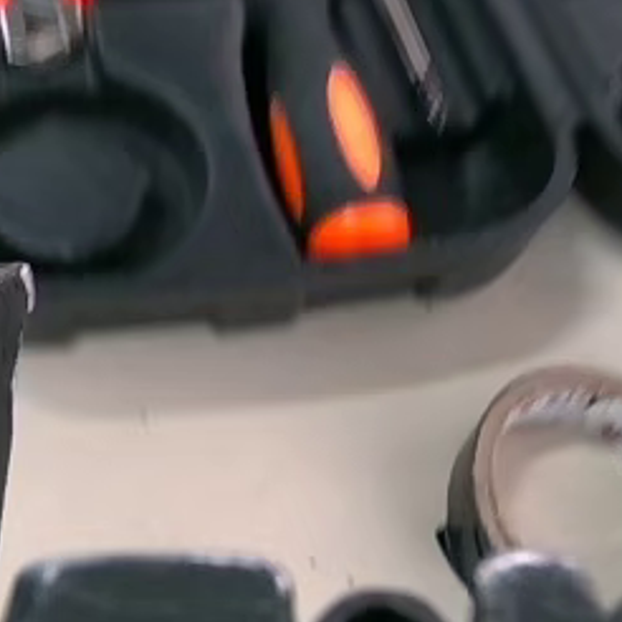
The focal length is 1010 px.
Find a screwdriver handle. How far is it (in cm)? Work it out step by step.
Pixel: (332, 152)
Edges: (271, 129), (367, 97)
Apparent size = √((367 - 271)² + (129 - 97)²) = 101 px
Real size ≈ 2.2 cm
Depth = focal length × real size / apparent size = 1010 × 2.2 / 101 = 22.0 cm
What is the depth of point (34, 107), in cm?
21.4
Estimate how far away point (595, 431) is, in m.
0.202
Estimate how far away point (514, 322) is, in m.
0.218
